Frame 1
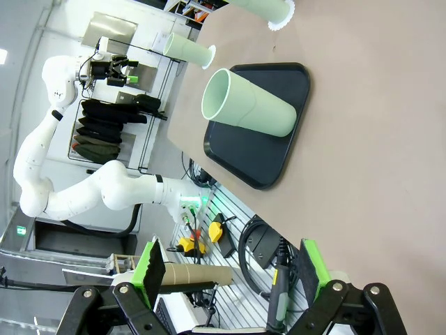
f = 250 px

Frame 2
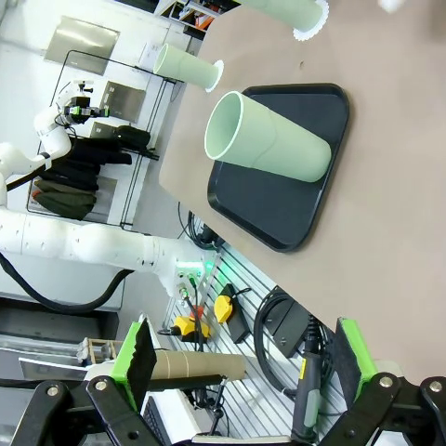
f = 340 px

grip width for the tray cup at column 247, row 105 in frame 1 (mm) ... 70
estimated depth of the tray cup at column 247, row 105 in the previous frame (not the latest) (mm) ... 368
